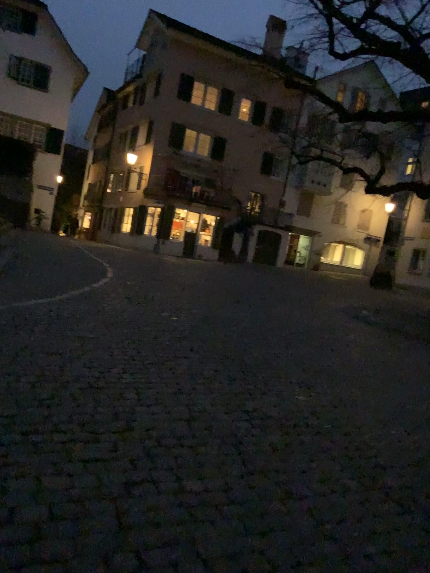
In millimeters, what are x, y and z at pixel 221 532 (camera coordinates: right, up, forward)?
(33, -1127, 2113)

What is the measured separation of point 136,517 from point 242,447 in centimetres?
106

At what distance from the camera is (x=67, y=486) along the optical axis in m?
2.25

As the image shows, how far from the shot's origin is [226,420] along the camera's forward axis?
3471mm

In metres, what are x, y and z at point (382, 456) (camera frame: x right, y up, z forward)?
(1.19, -1.24, 3.34)

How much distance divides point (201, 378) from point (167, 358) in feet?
2.03

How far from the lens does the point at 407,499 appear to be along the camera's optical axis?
2738mm

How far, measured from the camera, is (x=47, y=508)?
80.9 inches

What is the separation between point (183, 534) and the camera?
205 centimetres

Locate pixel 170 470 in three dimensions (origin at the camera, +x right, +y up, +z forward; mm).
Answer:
(-241, -1037, 2588)

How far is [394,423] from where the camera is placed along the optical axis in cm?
412

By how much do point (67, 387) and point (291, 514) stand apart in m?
1.93

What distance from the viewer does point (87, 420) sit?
3.02 m

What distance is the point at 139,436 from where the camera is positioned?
2.93 m

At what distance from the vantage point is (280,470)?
2.84m
